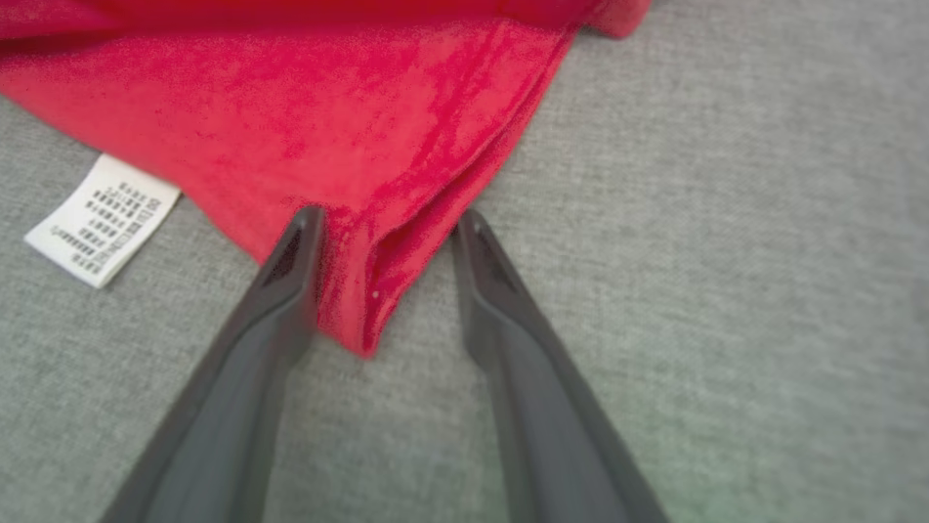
In image terms, the vertical direction the red garment at pixel [280, 18] must move to reach the white care label is down.
Since the white care label won't move, the red garment at pixel [280, 18] must go to the left in the image to meet it.
